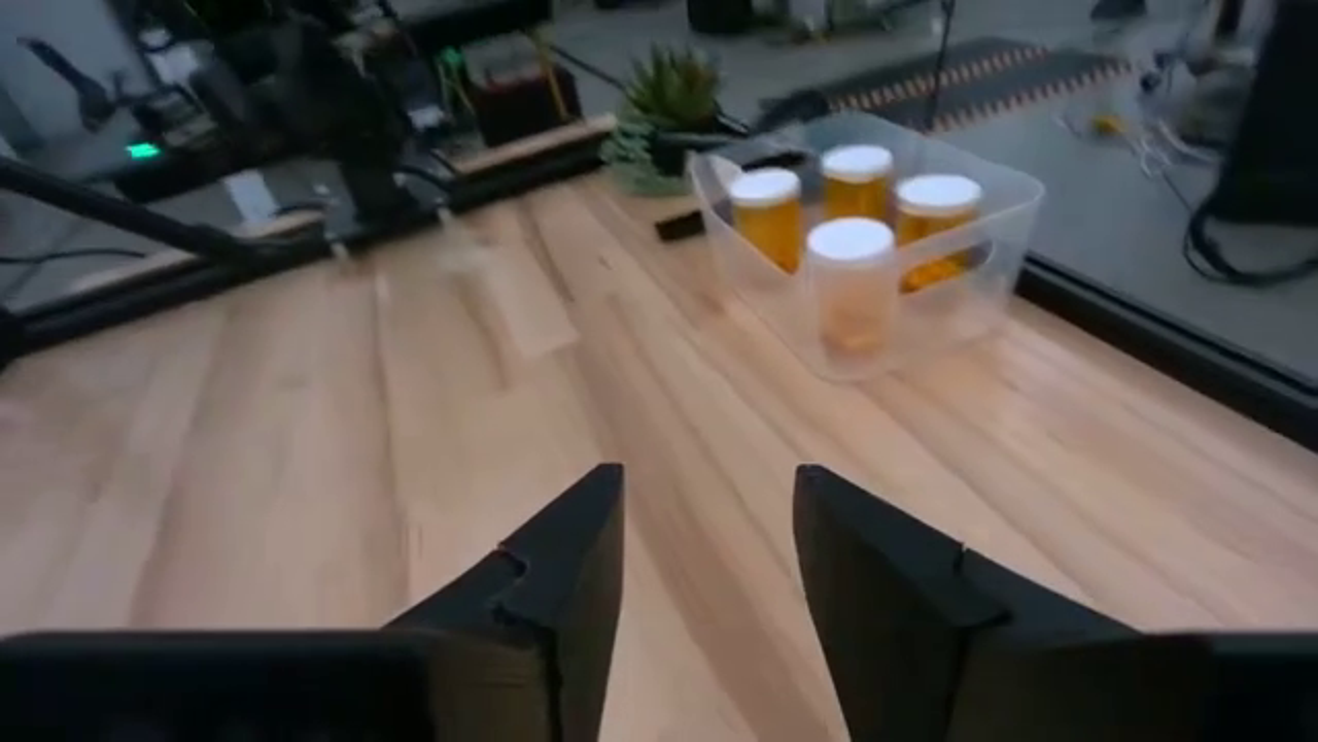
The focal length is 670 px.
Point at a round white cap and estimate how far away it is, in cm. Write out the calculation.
Pixel: (767, 186)
Edge pixels: (732, 186), (800, 186)
Size in the image = 800 - 732 = 68 px
Actual size ~ 4.4 cm
Depth = focal length * actual size / size in the image = 670 * 4.4 / 68 = 43.4 cm
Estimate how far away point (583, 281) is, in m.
0.527
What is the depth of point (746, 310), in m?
0.453
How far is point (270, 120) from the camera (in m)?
0.462
